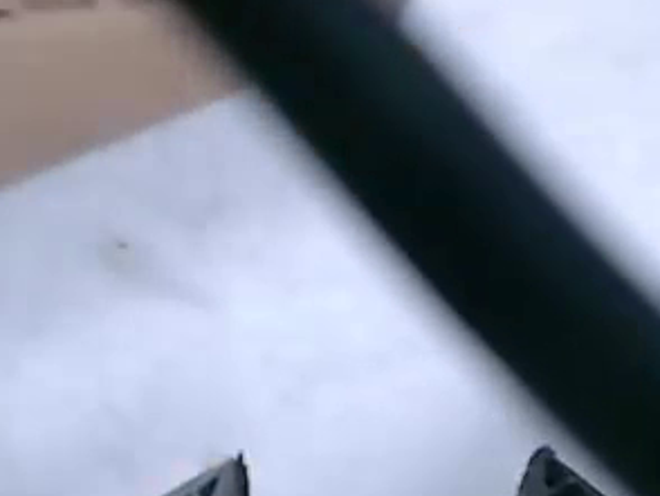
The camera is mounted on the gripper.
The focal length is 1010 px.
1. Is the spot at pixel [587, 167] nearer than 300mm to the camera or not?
Yes.
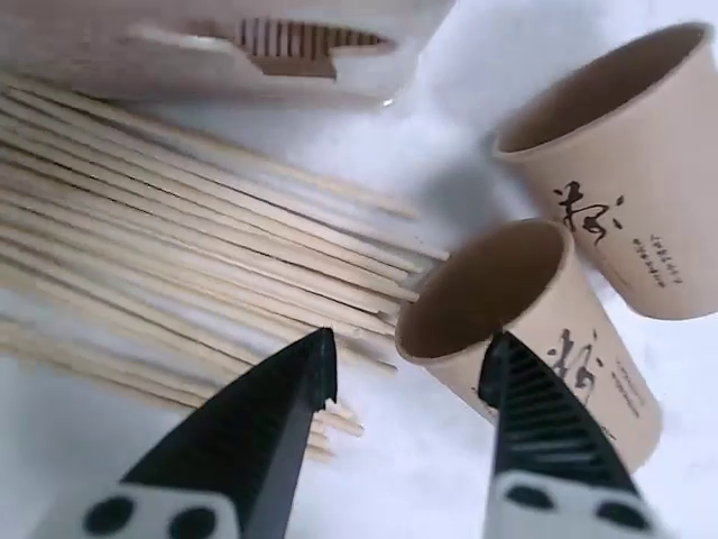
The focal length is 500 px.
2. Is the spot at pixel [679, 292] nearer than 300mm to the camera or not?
Yes.
